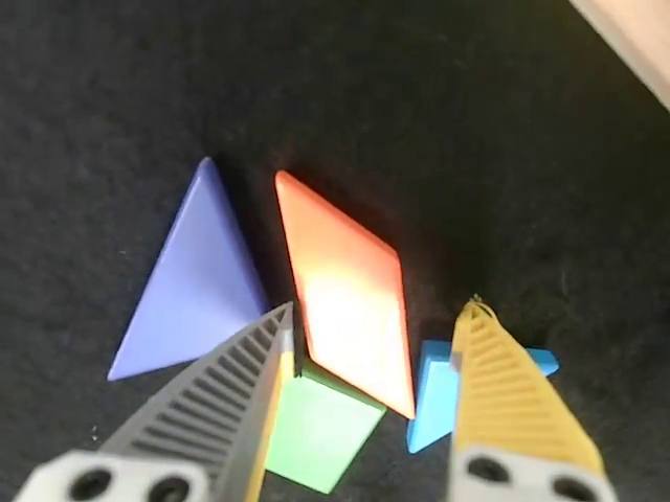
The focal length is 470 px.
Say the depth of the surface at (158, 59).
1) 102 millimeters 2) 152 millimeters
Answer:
1
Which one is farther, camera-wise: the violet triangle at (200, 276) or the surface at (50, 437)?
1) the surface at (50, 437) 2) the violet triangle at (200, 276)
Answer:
1
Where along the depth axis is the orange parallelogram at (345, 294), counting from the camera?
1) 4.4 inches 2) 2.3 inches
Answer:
1
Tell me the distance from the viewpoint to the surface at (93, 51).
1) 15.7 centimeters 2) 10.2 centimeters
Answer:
2
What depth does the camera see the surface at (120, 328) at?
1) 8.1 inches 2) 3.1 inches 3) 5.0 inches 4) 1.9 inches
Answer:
3
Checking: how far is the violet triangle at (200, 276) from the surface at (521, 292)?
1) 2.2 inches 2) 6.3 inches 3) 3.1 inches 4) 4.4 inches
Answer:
3
